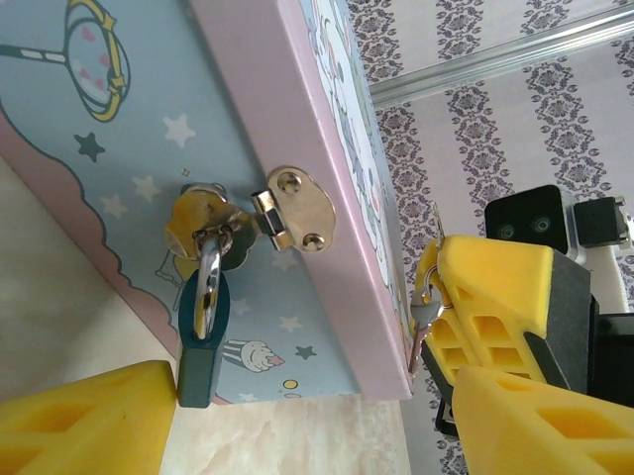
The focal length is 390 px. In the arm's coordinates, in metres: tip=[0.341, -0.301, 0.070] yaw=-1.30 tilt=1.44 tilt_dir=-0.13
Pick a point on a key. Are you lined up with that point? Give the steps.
Key: at (421, 322)
Spot straight below the gripper: (221, 393)
Error right in the picture: about 0.040 m
Error up in the picture: about 0.031 m
Picture right, in the arm's axes = (cos(yaw), sin(yaw)) = (cos(-1.30), sin(-1.30)) = (0.267, -0.964)
Picture up, in the arm's axes = (-sin(yaw), cos(yaw)) = (0.964, 0.267)
Move = error right * picture right + error up * picture up = 0.040 * (0.267, -0.964) + 0.031 * (0.964, 0.267) = (0.041, -0.030) m
Target = tip + move = (0.341, -0.301) + (0.041, -0.030) = (0.382, -0.331) m
Length of the move = sqrt(0.041^2 + (-0.030)^2) = 0.051 m
Lined up (within 0.02 m)? 0.051 >= 0.02, so no
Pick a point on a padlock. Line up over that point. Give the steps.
Padlock: at (203, 341)
Spot straight below the gripper: (221, 393)
Error right in the picture: about -0.021 m
Error up in the picture: about 0.004 m
Picture right, in the arm's axes = (cos(yaw), sin(yaw)) = (cos(-1.30), sin(-1.30)) = (0.267, -0.964)
Picture up, in the arm's axes = (-sin(yaw), cos(yaw)) = (0.964, 0.267)
Move = error right * picture right + error up * picture up = -0.021 * (0.267, -0.964) + 0.004 * (0.964, 0.267) = (-0.002, 0.021) m
Target = tip + move = (0.341, -0.301) + (-0.002, 0.021) = (0.339, -0.280) m
Length of the move = sqrt((-0.002)^2 + 0.021^2) = 0.021 m
Lined up to begin with (within 0.02 m)? 0.021 >= 0.02, so no
